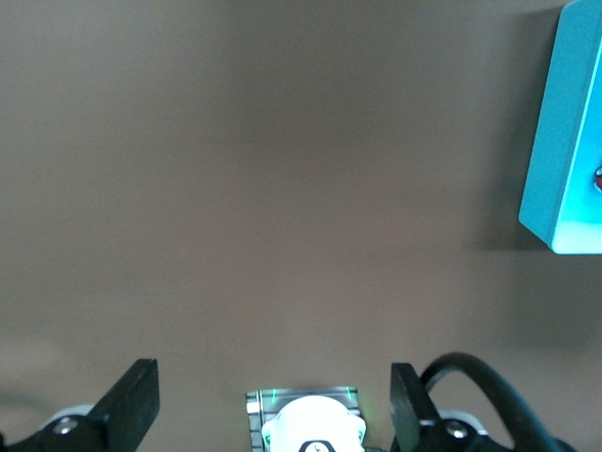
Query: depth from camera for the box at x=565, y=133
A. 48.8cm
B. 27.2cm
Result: A
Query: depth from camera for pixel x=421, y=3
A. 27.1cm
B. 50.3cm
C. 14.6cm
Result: B
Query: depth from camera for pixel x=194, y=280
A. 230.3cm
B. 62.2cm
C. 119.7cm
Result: B
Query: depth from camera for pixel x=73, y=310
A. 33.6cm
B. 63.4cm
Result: B
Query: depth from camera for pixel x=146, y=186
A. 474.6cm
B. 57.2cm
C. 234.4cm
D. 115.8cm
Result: B
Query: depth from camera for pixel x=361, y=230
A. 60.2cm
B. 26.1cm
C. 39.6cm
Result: A
